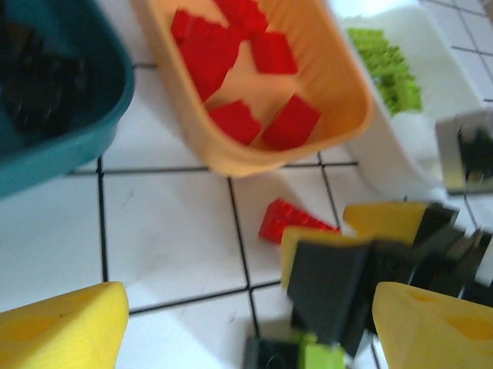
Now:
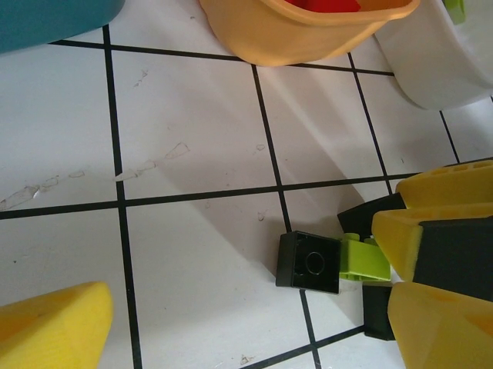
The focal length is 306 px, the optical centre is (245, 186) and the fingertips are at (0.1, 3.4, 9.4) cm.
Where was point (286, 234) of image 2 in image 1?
[252, 337]
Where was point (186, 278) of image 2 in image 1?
out of view
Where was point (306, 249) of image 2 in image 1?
[267, 355]
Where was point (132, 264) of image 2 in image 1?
out of view
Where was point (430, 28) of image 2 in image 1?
[381, 139]
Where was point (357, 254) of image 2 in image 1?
[313, 361]
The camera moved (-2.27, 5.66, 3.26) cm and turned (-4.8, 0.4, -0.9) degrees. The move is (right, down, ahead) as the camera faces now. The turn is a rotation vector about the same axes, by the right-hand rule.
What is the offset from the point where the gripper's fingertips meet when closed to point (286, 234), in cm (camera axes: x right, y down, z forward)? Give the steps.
Same point in image 1: (252, 337)
Lens distortion: small
Corrected for the turn = (252, 337) rotated by (4.8, -0.4, 0.9) degrees = (248, 306)
Disparity in y = 306 − 234 = 72 px
Pixels from centre = 306 − 186 = 120 px
Depth = (focal length × move down − pixels from centre × move ahead) ÷ disparity = (306 × 5.66 − 120 × 3.26) ÷ 72 = (1731.96 − 391.2) ÷ 72 = 1340.76 ÷ 72 = 18.6 cm
Right of the camera = (x − centre x) × depth ÷ focal length = (286 − 245) × 18.6 ÷ 306 = 2.5 cm
Down from the camera = (y − centre y) × depth ÷ focal length = (234 − 186) × 18.6 ÷ 306 = 2.9 cm
From the fingertips = (right, down, depth) − fingertips = (2.5, 2.9, 18.6) − (0.1, 3.4, 9.4) = (2.4, -0.5, 9.2) cm
If I closed now, would that point be between the fingertips? no
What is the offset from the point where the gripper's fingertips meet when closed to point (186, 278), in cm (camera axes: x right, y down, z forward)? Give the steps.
Same point in image 1: out of view, so can't triangulate
Depth ≈ 16.7 cm
Right of the camera = (x − centre x) × depth ÷ focal length = (186 − 245) × 16.7 ÷ 306 = -3.2 cm
Down from the camera = (y − centre y) × depth ÷ focal length = (278 − 186) × 16.7 ÷ 306 = 5.0 cm
From the fingertips = (right, down, depth) − fingertips = (-3.2, 5.0, 16.7) − (0.1, 3.4, 9.4) = (-3.3, 1.6, 7.3) cm
If I closed now, would that point be between the fingertips? no
